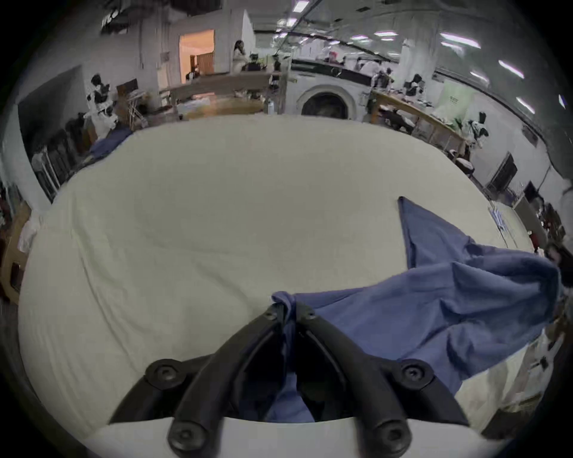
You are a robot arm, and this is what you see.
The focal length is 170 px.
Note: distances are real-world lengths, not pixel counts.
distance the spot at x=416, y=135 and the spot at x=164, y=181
about 499.4 cm
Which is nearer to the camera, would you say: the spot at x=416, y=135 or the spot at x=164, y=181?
the spot at x=164, y=181
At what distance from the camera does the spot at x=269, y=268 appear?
about 18.4 cm
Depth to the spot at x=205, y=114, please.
about 103.2 cm
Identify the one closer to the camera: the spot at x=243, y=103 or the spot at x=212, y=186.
the spot at x=212, y=186
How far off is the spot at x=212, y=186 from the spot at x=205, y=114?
about 123.4 cm
